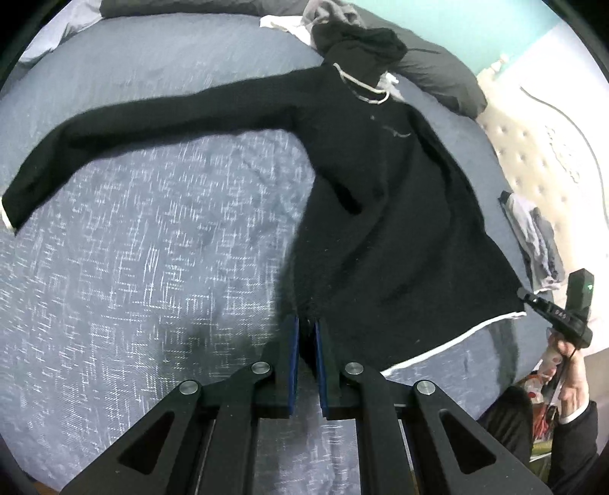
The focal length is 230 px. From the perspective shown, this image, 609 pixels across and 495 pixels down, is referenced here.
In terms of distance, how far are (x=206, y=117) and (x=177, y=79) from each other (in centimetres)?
15.2

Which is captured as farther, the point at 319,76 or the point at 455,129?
the point at 455,129

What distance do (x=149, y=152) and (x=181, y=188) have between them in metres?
0.068

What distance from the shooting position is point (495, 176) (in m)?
0.690

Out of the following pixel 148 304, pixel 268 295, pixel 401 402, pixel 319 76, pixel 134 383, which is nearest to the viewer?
pixel 401 402

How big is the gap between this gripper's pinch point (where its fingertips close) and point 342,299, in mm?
82

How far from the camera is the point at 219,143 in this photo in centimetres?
22.9

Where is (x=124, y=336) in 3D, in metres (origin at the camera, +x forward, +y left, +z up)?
(0.120, 0.130, -0.056)

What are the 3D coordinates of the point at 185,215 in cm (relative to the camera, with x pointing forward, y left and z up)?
(18.4, 10.9, 3.8)

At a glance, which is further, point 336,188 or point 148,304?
point 336,188

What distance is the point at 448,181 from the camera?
383 millimetres

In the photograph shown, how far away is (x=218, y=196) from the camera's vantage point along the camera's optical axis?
209 millimetres

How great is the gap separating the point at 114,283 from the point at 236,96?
25.7 centimetres

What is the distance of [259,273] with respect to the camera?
198 mm

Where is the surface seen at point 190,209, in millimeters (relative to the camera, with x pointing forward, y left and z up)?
(189, 106, 43)

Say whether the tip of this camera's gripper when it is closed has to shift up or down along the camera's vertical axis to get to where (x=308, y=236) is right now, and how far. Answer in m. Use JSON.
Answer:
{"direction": "up", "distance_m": 0.055}

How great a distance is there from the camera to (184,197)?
7.44 inches

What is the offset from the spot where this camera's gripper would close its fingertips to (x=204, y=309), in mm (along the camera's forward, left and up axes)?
(32, 78, -5)

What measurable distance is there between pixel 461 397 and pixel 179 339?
36.2 centimetres

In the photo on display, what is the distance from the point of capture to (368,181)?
293 millimetres

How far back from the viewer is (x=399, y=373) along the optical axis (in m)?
0.213

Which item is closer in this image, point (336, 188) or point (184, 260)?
point (184, 260)

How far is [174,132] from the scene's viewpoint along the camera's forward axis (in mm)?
202

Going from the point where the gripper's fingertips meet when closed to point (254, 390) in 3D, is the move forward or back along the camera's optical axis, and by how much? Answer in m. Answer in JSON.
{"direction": "back", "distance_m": 0.062}

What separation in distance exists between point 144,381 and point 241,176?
20.9cm

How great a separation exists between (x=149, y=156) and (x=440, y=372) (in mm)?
426

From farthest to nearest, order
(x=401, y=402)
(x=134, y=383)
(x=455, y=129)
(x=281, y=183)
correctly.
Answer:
(x=455, y=129), (x=281, y=183), (x=134, y=383), (x=401, y=402)
